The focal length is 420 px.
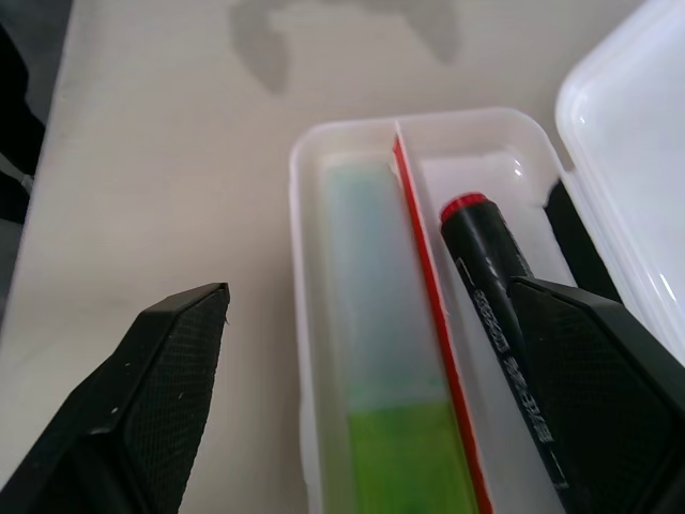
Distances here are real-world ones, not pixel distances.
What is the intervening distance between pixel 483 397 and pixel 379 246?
53 mm

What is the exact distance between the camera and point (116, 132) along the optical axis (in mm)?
171

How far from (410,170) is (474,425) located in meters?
0.082

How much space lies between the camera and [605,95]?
0.135 m

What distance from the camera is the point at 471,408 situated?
0.120 meters

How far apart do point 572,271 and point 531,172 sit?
38 millimetres

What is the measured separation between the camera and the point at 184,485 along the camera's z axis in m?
0.074

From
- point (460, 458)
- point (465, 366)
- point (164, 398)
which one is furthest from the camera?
point (465, 366)

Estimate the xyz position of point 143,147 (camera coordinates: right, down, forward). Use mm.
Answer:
(-77, -43, 167)

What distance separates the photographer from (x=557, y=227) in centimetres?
13.9

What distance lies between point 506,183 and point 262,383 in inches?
4.25

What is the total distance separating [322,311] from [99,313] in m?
0.072

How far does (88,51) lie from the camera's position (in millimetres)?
195

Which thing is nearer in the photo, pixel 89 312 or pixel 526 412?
pixel 526 412

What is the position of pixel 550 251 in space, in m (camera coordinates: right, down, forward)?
(0.070, -0.002, 0.139)

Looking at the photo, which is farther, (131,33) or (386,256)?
(131,33)

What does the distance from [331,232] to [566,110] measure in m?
0.090

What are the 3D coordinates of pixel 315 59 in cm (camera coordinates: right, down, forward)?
(-1.0, -8.8, 18.9)

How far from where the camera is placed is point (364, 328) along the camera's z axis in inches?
4.74

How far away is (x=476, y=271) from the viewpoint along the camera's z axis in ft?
0.416

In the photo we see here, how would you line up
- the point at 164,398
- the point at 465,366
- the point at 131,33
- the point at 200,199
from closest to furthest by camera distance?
the point at 164,398, the point at 465,366, the point at 200,199, the point at 131,33

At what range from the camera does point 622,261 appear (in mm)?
121

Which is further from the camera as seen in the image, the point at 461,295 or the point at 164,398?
the point at 461,295
